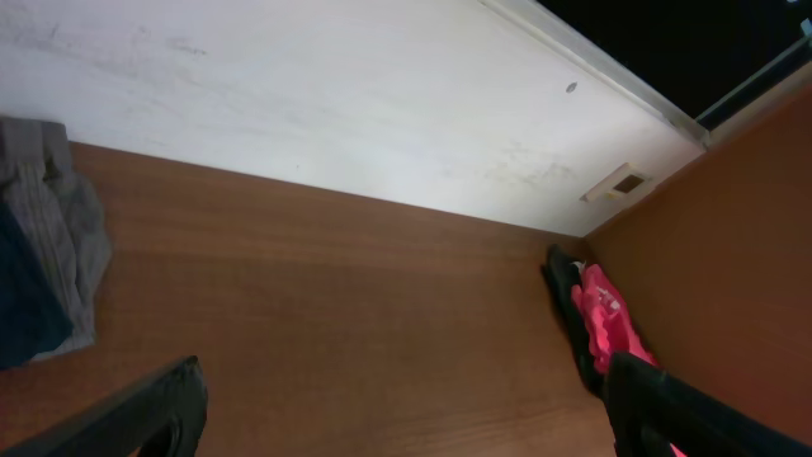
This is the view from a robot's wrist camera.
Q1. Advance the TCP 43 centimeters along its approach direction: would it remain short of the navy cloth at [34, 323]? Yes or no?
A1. no

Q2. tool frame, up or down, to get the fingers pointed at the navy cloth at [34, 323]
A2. down

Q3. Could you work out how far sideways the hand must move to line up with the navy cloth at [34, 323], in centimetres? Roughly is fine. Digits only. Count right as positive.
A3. -29

